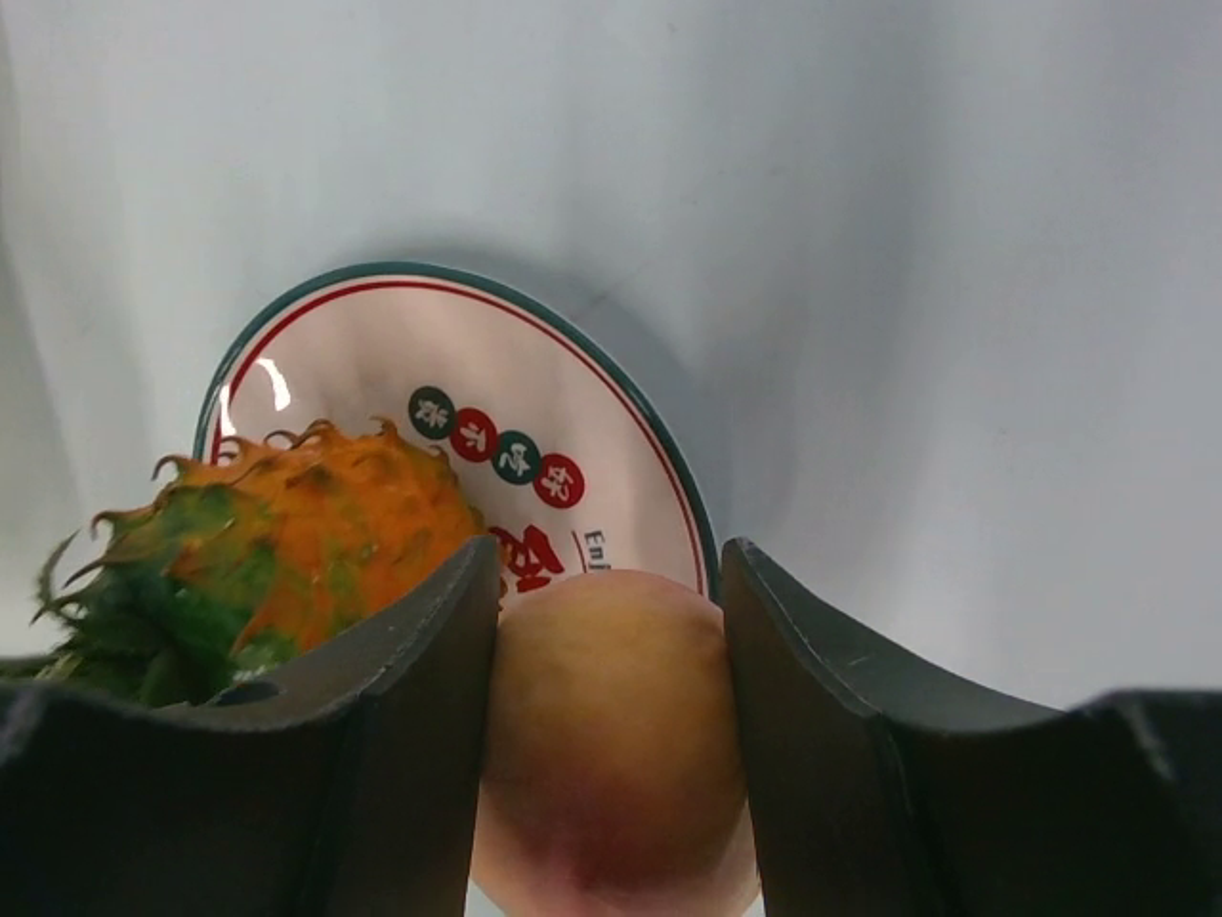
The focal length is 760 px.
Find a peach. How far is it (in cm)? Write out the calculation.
Position in the image: (613, 791)
Edge pixels: (487, 744), (736, 744)
Size in pixels = 736 − 487 = 249 px
Physical size ≈ 3.9 cm
Depth = focal length × physical size ÷ size in pixels = 760 × 3.9 ÷ 249 = 11.9 cm
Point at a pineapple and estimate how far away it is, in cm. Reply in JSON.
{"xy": [277, 545], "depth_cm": 18.4}
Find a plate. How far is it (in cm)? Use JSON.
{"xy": [558, 447], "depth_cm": 23.8}
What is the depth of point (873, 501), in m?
0.224
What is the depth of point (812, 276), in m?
0.214
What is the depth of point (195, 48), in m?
0.263
